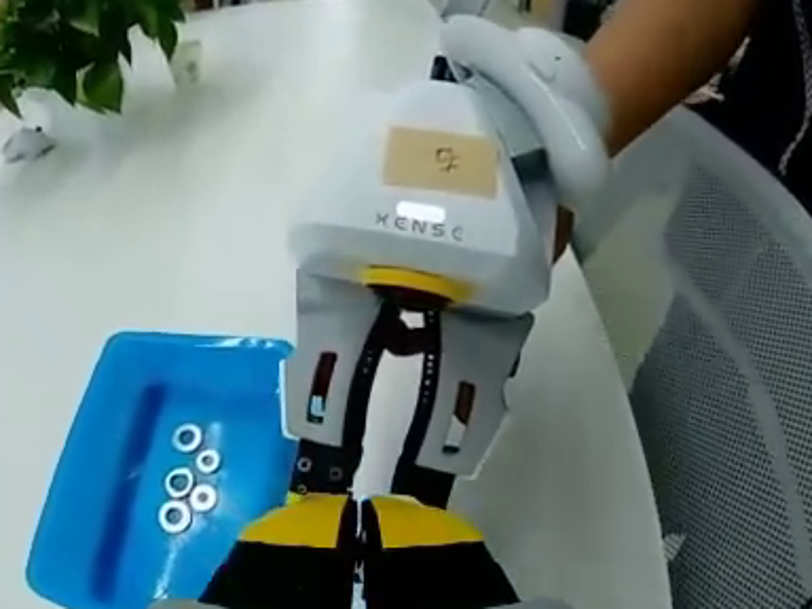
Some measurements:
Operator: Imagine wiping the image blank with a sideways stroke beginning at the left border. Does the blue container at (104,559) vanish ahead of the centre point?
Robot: yes
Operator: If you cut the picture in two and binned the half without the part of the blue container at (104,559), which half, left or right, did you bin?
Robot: right
